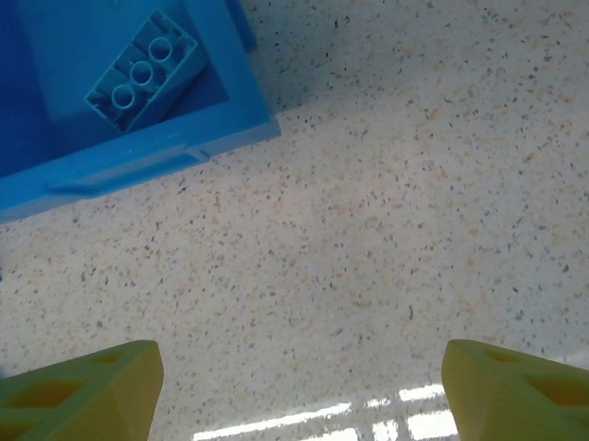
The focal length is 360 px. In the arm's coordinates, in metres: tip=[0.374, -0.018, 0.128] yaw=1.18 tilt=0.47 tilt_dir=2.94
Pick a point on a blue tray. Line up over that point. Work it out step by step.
Blue tray: pixel (105, 158)
Going straight down, the gripper lands at: (320, 284)
Gap right in the picture ≈ -0.094 m
Gap up in the picture ≈ 0.066 m
Picture right, in the arm's axes = (cos(yaw), sin(yaw)) = (cos(1.18), sin(1.18)) = (0.381, 0.925)
Picture up, in the arm's axes = (-sin(yaw), cos(yaw)) = (-0.925, 0.381)
Move = gap right · picture right + gap up · picture up = -0.094 · (0.381, 0.925) + 0.066 · (-0.925, 0.381) = (-0.097, -0.062) m
Goal = tip + move = (0.374, -0.018) + (-0.097, -0.062) = (0.277, -0.080) m
Length of the move = √((-0.097)² + (-0.062)²) = 0.115 m
Already lined up (within 0.02 m)? 0.115 ≥ 0.02, so no
